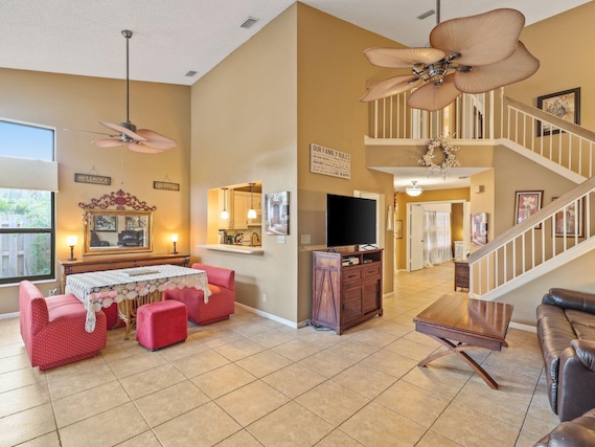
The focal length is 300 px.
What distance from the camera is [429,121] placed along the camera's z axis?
6.04m

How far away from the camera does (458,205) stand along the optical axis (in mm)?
12145

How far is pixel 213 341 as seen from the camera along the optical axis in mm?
3796

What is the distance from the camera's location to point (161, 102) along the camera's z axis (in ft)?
20.5

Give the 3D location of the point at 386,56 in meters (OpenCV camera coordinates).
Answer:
(0.65, -1.21, 2.16)

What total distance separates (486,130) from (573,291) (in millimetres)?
3323

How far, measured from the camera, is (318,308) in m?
4.23

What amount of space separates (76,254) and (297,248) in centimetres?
400

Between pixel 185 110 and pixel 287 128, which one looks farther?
pixel 185 110

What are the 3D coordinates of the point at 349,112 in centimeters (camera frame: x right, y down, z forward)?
(87, -183, 493)

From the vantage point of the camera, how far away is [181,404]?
8.18ft

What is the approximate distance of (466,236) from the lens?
7949 millimetres

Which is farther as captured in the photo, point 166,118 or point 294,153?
point 166,118

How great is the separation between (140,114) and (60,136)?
1.40 m

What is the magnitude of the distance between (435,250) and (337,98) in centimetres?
760

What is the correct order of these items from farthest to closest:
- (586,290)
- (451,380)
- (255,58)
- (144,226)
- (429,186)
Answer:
1. (429,186)
2. (144,226)
3. (255,58)
4. (586,290)
5. (451,380)

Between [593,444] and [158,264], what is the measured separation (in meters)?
6.03

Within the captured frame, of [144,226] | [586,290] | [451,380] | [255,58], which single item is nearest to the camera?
[451,380]

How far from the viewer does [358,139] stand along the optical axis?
5099mm

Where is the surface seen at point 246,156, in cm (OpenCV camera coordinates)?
(-87, -115, 516)

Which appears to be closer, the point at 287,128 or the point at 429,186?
the point at 287,128

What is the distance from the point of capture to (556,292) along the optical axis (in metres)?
3.56

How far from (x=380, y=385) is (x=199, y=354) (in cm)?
200
